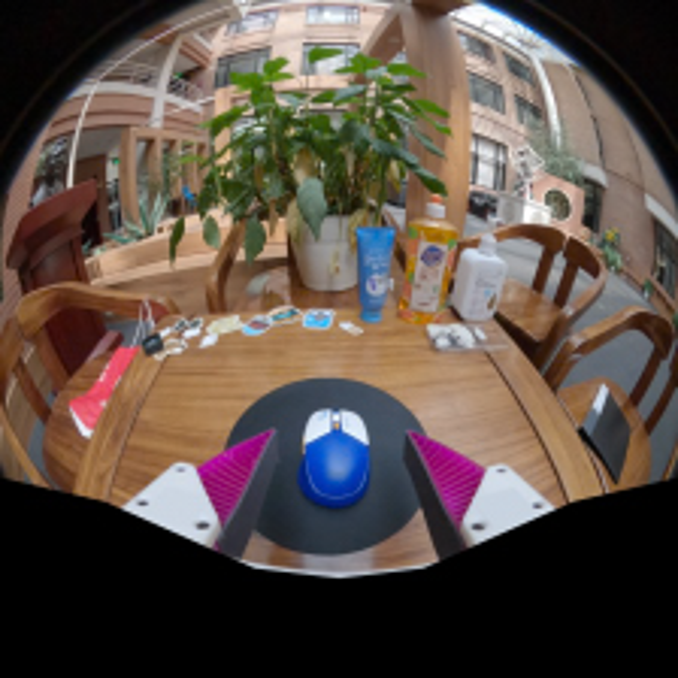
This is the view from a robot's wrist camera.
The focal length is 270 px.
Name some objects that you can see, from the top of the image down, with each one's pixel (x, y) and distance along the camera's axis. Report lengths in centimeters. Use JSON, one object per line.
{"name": "orange liquid bottle", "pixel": [431, 240], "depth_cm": 36.4}
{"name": "blue tube", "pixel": [373, 243], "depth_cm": 37.8}
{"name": "wooden chair", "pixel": [276, 249], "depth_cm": 146.6}
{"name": "white pump bottle", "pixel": [479, 279], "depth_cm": 40.5}
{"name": "sticker", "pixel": [286, 313], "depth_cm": 47.4}
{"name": "sticker", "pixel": [316, 319], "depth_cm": 45.7}
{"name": "sticker", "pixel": [261, 322], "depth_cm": 44.9}
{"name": "sticker", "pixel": [231, 322], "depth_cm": 44.8}
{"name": "wooden chair", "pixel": [537, 325], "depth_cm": 75.9}
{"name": "clear plastic packet", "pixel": [443, 337], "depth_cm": 39.6}
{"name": "blue computer mouse", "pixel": [334, 473], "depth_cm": 19.5}
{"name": "black round mouse pad", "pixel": [286, 519], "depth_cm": 18.7}

